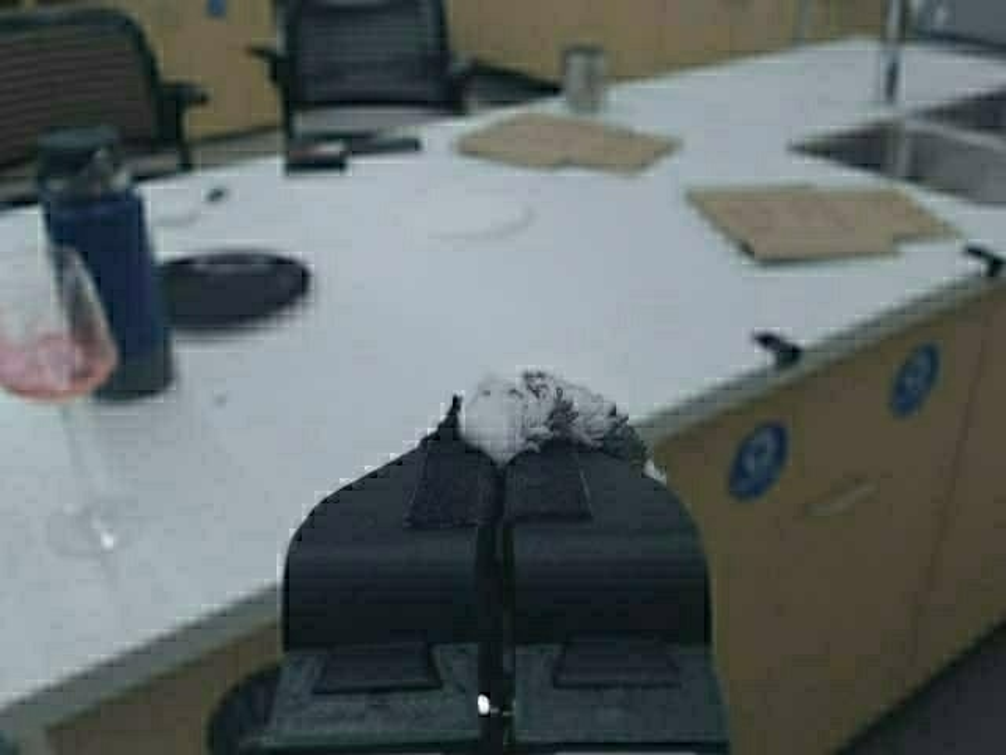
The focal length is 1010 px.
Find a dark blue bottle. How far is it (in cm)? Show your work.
Position in the image: (91, 205)
Opposite edges: (76, 129), (133, 397)
Apparent size = sqrt((133 - 76)**2 + (397 - 129)**2) = 274 px
True size ~ 23.7 cm
Depth = focal length * true size / apparent size = 1010 * 23.7 / 274 = 87.4 cm
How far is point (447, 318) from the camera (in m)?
1.055
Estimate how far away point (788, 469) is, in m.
1.113
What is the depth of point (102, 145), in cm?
82.7
